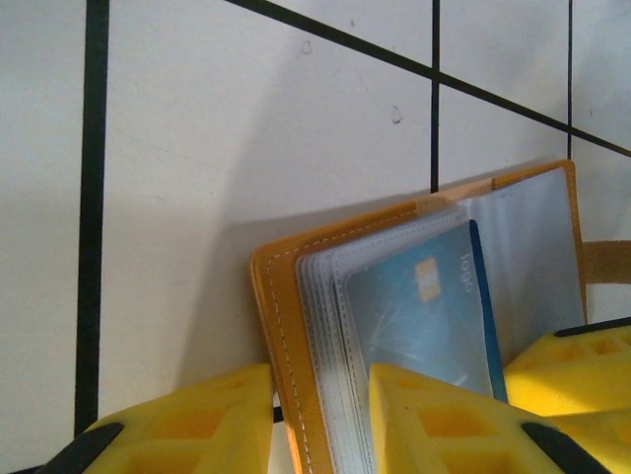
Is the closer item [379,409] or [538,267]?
[379,409]

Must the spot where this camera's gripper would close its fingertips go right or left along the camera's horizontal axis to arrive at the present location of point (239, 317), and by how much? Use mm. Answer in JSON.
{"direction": "left", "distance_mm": 19}

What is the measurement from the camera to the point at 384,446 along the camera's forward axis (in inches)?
3.01

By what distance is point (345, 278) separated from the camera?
92 millimetres

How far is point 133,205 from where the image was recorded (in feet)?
0.26

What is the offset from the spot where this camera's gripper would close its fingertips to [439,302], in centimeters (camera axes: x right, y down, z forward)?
(3.4, -1.6, 1.7)

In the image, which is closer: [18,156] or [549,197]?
[18,156]

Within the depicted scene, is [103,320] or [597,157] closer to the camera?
[103,320]

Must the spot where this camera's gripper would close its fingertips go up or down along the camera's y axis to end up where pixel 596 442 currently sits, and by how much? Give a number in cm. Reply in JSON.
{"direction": "down", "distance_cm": 1.8}

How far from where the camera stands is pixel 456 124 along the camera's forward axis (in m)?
0.14

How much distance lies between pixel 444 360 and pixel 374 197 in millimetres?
51

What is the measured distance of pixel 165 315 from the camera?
8.2 cm

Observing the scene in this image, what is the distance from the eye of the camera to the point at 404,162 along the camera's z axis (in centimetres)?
12.2

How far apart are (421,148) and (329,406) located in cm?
8.3

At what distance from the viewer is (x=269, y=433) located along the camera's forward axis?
0.09 meters

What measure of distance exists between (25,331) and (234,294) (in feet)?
0.13

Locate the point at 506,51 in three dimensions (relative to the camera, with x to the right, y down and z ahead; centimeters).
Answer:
(7.7, -7.5, 15.5)

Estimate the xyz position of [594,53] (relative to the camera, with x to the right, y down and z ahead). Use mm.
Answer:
(147, -97, 202)

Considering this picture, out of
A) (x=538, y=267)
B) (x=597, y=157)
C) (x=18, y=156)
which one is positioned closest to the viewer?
(x=18, y=156)

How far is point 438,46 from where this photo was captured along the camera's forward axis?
0.431 ft

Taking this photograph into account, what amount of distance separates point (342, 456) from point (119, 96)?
9.5 cm

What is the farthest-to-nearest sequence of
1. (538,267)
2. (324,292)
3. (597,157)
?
1. (597,157)
2. (538,267)
3. (324,292)

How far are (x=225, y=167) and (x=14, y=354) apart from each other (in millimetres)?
53

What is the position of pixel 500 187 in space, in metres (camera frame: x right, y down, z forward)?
(0.069, -0.019, 0.143)

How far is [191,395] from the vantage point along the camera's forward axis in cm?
7.3

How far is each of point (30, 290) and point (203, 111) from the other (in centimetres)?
4.9

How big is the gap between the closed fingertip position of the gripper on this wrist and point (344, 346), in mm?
11
